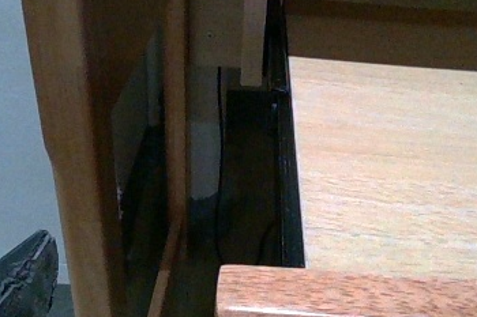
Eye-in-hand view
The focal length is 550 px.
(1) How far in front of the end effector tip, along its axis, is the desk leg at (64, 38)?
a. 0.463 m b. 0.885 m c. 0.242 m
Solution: c
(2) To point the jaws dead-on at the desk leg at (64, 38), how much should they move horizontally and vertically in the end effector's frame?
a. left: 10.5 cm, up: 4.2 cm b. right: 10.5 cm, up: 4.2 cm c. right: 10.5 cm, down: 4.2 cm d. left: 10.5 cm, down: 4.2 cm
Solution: d
